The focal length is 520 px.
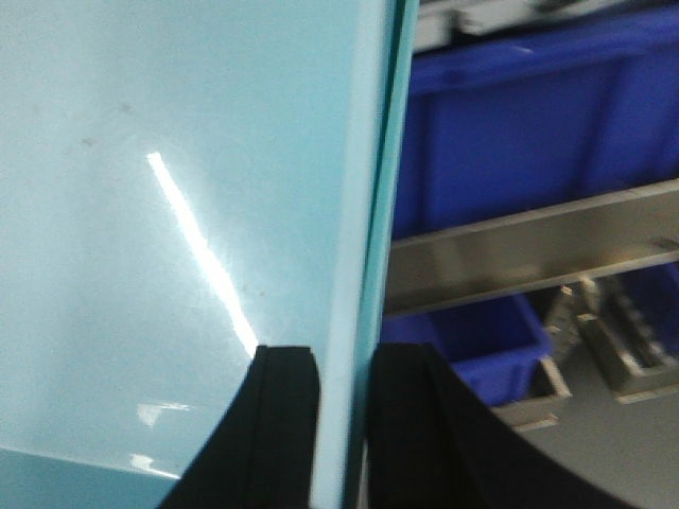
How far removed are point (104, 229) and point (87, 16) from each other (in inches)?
3.12

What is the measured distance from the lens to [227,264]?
18.8 cm

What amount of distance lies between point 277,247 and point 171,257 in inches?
1.53

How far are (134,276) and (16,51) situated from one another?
98mm

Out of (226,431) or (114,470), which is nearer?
(226,431)

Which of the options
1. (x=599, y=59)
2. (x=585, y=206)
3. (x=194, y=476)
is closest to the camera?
(x=194, y=476)

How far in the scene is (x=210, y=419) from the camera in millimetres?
200

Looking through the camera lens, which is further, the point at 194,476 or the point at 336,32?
the point at 336,32

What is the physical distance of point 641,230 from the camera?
1.582 ft

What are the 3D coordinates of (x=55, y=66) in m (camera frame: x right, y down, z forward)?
(-0.108, -0.065, 0.200)

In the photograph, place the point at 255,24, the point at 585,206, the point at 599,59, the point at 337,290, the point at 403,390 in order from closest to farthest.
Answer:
the point at 403,390, the point at 337,290, the point at 255,24, the point at 599,59, the point at 585,206

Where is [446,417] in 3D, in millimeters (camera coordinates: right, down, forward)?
(16, 28, 82)

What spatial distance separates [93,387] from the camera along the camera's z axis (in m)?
0.205

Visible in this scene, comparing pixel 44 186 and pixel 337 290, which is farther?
pixel 44 186

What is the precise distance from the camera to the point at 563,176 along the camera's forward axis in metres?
0.441

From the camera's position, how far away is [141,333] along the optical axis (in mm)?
196

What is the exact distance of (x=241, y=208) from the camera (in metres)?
0.189

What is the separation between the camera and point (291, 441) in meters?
0.082

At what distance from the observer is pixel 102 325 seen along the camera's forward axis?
0.201 m

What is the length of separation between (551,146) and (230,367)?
327 millimetres

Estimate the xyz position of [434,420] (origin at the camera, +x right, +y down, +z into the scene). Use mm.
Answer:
(15, 30, 86)

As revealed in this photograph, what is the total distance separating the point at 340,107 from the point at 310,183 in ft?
0.101
